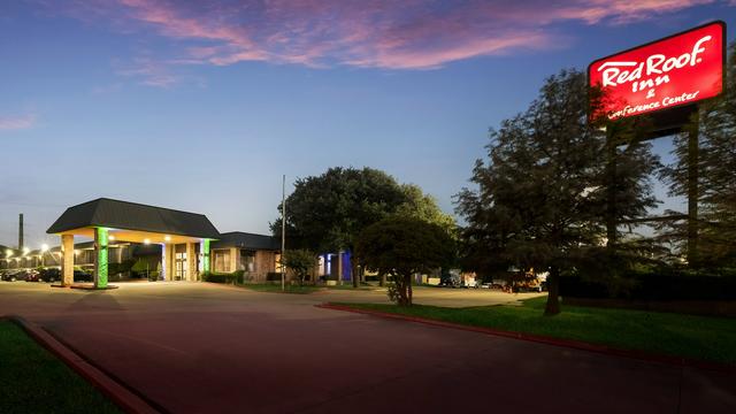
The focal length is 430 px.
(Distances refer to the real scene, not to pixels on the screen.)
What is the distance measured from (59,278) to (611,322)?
54.2m

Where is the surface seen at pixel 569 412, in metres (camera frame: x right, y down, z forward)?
(2.95, 3.00, 6.24)

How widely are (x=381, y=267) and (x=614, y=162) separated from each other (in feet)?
34.7

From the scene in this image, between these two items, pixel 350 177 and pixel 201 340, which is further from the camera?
pixel 350 177

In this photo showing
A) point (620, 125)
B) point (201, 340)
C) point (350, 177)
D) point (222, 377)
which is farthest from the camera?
point (350, 177)

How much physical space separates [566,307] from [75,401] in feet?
69.9

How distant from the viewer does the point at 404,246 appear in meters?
19.7

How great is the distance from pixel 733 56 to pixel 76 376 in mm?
18468

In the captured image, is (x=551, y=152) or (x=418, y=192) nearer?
(x=551, y=152)

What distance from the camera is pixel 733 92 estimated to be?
1227 cm

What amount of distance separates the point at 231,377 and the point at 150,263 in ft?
186

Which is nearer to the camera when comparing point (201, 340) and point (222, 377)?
point (222, 377)

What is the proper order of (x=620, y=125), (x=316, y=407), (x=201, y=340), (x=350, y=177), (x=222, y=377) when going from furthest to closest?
(x=350, y=177)
(x=620, y=125)
(x=201, y=340)
(x=222, y=377)
(x=316, y=407)

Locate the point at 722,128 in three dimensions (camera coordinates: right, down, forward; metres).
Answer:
(10.26, -2.28, 12.35)

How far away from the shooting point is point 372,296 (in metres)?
31.5

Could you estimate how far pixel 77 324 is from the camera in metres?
13.9

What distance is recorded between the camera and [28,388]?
6449 mm

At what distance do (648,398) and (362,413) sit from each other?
483cm

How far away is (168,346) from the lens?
34.3 feet

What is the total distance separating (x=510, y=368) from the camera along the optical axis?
29.0 ft

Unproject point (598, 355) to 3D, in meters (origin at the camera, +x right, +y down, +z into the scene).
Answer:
(5.69, 3.68, 10.54)

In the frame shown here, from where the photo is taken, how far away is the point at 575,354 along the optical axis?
415 inches

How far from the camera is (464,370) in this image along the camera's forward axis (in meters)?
8.56
